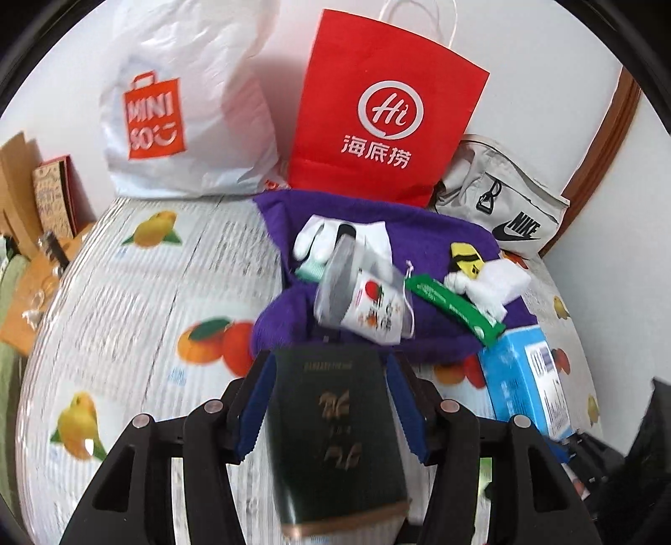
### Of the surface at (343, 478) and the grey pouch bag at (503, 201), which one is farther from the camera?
the grey pouch bag at (503, 201)

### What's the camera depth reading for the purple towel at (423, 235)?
36.3 centimetres

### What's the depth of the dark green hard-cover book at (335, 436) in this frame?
12.8 centimetres

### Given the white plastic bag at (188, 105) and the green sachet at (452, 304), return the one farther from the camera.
the green sachet

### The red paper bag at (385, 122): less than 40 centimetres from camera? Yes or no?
yes

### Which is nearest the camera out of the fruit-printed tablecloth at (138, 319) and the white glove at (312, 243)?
the fruit-printed tablecloth

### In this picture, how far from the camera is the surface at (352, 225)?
28.5 centimetres

